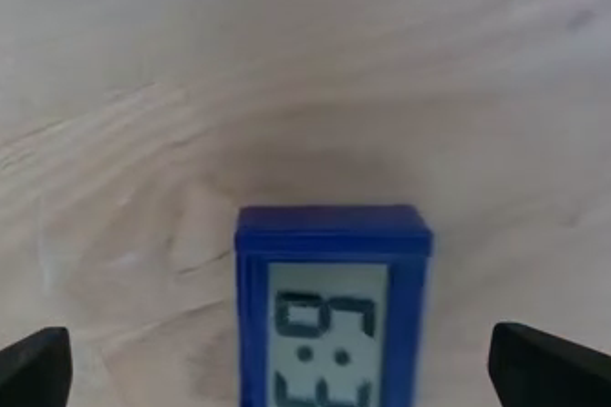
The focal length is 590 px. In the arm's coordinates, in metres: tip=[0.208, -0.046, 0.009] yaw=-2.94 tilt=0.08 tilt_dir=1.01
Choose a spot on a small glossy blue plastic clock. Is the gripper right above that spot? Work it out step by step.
Small glossy blue plastic clock: pixel (331, 354)
Going straight down, the gripper lands at: (276, 314)
Error right in the image ≈ 0.011 m
Error up in the image ≈ -0.009 m
Image right, in the arm's axes = (cos(yaw), sin(yaw)) = (cos(-2.94), sin(-2.94)) = (-0.980, -0.200)
Image up, in the arm's axes = (-sin(yaw), cos(yaw)) = (0.200, -0.980)
Move = error right × image right + error up × image up = 0.011 × (-0.980, -0.200) + (-0.009) × (0.200, -0.980) = (-0.013, 0.007) m
Goal = tip + move = (0.208, -0.046) + (-0.013, 0.007) = (0.195, -0.039) m
Length of the move = √((-0.013)² + 0.007²) = 0.015 m
Lined up (within 0.02 m)? 0.015 < 0.02, so yes
